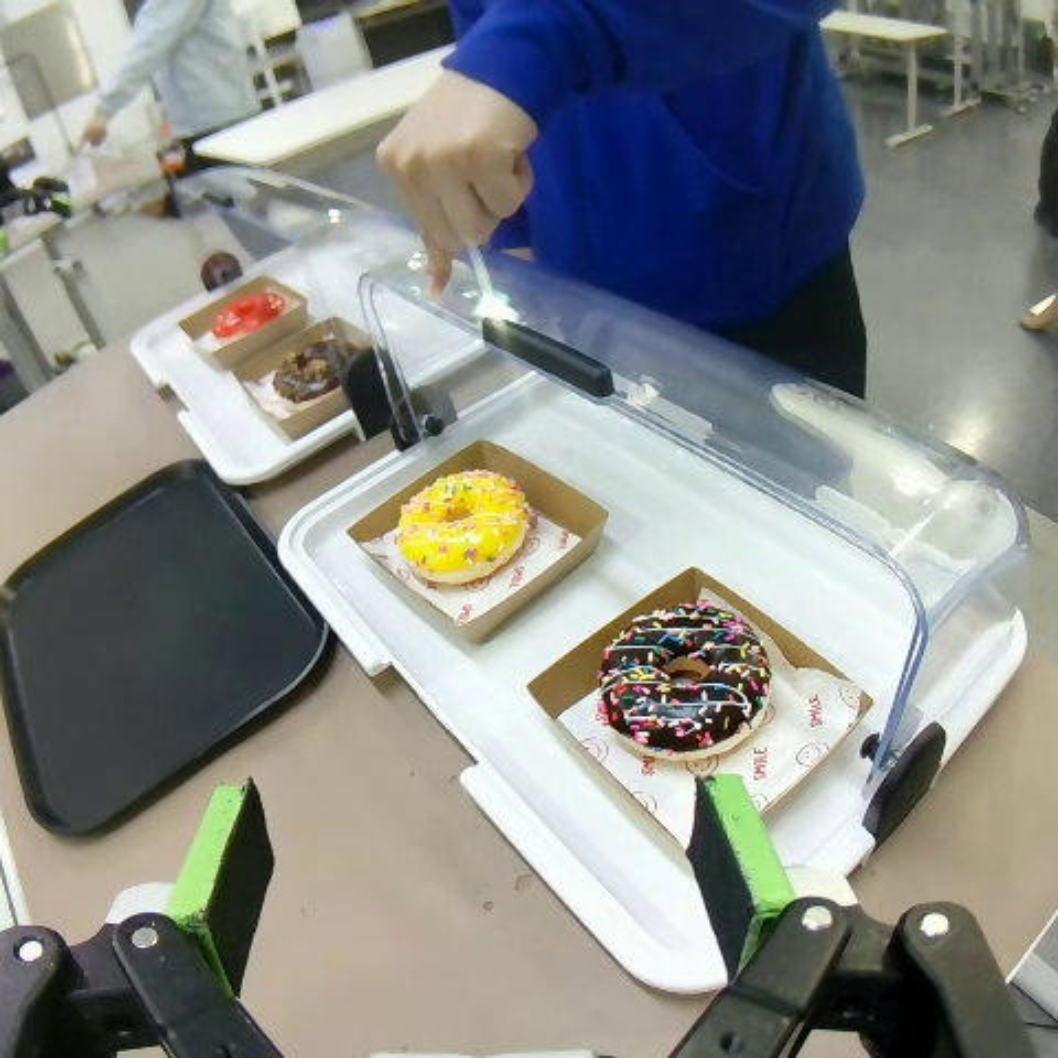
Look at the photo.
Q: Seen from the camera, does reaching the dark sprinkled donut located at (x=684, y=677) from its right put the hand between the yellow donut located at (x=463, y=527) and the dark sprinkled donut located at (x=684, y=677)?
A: No
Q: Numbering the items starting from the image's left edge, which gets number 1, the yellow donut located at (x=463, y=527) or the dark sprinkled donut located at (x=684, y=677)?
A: The yellow donut
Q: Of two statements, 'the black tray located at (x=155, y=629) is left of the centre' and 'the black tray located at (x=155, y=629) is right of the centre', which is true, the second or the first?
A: The first
